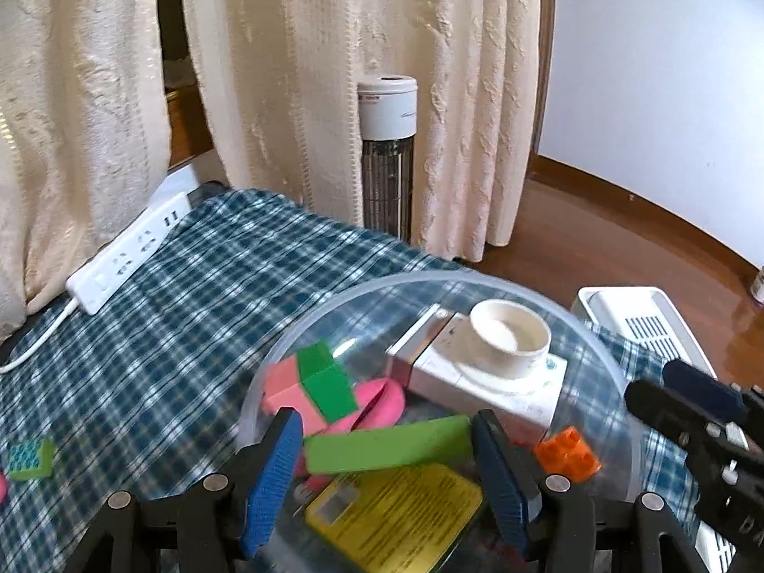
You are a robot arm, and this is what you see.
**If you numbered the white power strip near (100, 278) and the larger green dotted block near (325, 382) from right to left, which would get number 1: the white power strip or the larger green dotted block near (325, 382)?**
The larger green dotted block

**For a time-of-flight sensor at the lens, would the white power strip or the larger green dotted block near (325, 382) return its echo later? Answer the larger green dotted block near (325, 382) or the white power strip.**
The white power strip

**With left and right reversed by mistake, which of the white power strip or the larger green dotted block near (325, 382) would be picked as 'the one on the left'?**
The larger green dotted block

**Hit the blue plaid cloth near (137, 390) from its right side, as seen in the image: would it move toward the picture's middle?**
No

